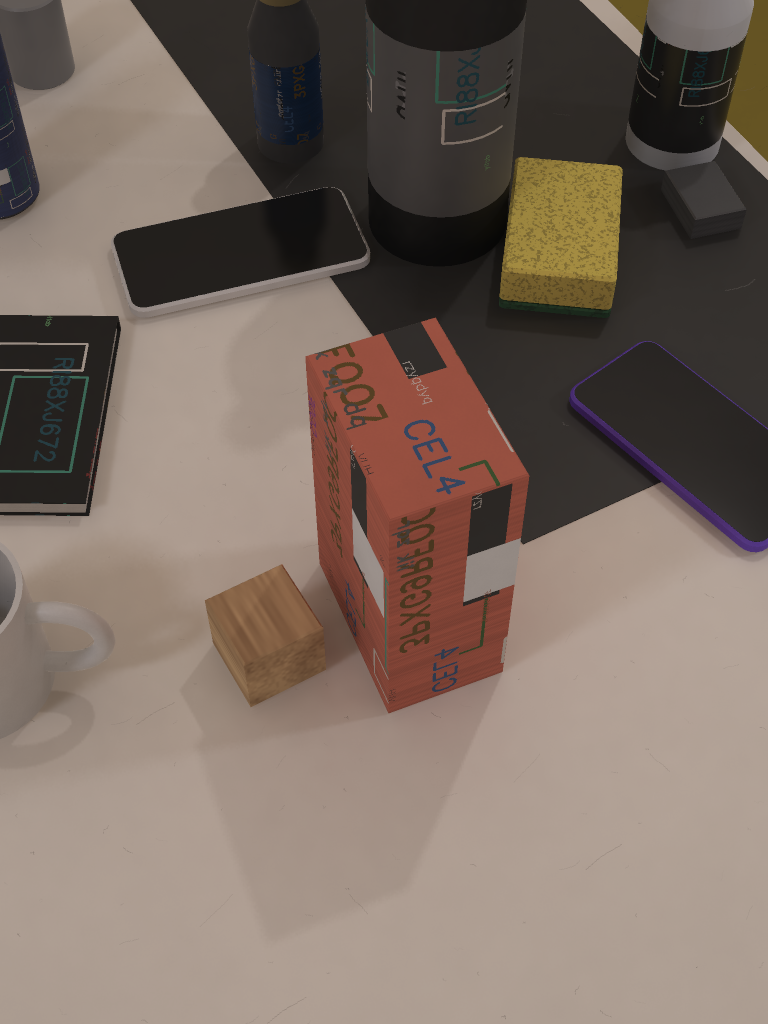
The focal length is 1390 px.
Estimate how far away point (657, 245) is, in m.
0.869
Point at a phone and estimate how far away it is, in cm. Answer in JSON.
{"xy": [684, 437], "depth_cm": 76.7}
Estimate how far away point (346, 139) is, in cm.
93.0
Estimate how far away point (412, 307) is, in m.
0.837
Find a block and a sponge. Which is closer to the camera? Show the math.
Block: pixel (266, 634), depth ≈ 65.4 cm
Sponge: pixel (562, 238), depth ≈ 82.5 cm
Compare the depths: 65.4 < 82.5
Closer to the camera: block
